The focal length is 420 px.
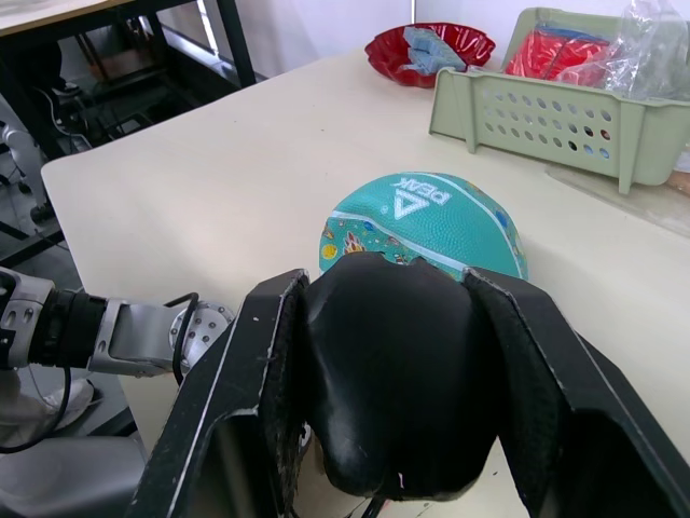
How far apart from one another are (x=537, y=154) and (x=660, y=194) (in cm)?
14.7

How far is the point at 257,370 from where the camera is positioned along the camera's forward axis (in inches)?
2.38

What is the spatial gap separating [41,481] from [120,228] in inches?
12.20

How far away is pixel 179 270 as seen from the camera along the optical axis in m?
0.509

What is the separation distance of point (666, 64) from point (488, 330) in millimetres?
566

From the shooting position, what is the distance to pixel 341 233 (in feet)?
1.122

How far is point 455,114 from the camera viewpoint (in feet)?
1.957

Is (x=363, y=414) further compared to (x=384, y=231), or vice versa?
(x=384, y=231)

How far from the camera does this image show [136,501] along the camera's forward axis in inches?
1.91

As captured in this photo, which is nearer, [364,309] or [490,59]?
[364,309]

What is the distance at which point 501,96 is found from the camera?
1.760ft

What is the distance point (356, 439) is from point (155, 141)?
78.8cm

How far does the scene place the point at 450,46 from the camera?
0.806 metres

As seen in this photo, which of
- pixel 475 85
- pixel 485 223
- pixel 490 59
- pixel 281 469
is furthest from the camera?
pixel 490 59

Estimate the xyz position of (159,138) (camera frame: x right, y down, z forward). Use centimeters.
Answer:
(-33.3, -20.8, 74.4)

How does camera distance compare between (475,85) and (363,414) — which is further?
(475,85)

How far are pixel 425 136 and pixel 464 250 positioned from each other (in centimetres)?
39.4

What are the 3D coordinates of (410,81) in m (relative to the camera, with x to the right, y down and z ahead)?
(0.112, -0.307, 0.740)

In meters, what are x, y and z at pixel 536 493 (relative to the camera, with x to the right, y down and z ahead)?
(0.029, 0.036, 0.063)

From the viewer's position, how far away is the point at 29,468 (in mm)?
444

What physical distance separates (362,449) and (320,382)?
12 millimetres

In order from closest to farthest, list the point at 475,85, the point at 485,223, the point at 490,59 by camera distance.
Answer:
the point at 485,223 → the point at 475,85 → the point at 490,59

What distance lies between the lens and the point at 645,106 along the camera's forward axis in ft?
1.442
